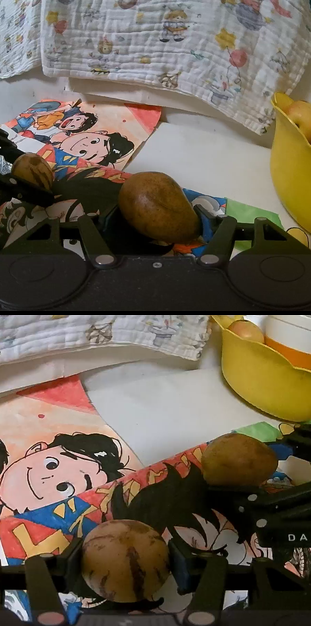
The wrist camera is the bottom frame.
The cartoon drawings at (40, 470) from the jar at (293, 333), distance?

0.327 m.

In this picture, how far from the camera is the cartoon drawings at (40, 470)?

0.215 m.

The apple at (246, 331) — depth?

0.285 m.

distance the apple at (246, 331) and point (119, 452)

0.233 m.

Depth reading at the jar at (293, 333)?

0.249 m.

